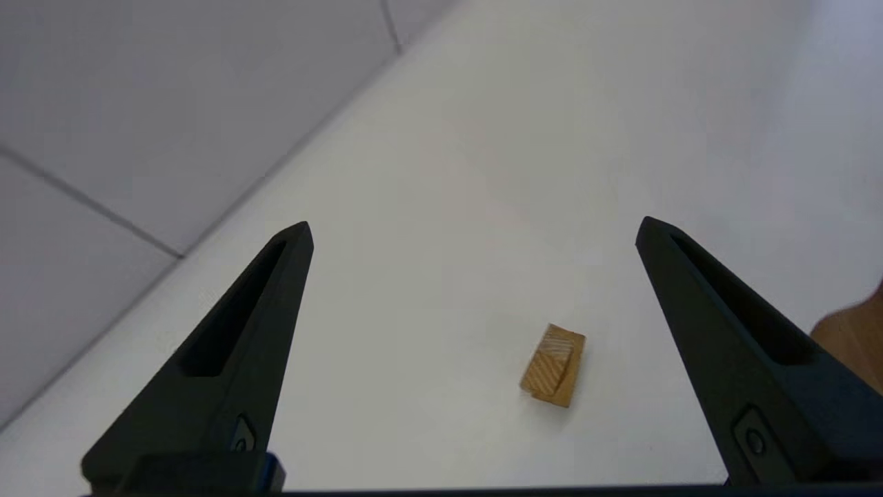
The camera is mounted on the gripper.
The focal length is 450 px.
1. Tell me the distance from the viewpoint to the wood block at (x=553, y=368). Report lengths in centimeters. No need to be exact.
36
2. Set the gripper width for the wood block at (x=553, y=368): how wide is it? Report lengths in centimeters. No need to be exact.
4
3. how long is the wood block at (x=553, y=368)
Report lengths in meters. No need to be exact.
0.06
